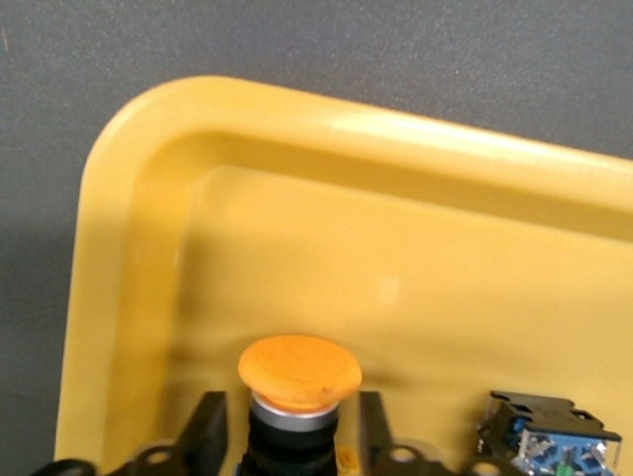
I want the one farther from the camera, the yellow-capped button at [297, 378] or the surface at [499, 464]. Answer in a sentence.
That's the yellow-capped button at [297, 378].

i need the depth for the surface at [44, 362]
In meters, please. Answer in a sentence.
It's about 0.169 m away.

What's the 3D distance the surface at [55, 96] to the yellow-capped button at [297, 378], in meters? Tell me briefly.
About 0.122 m.

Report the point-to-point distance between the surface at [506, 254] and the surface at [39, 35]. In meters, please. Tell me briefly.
Around 0.175 m, point to point.

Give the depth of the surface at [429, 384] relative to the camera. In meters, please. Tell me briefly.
0.173 m.

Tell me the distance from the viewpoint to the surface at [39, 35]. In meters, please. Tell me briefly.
Approximately 0.154 m.

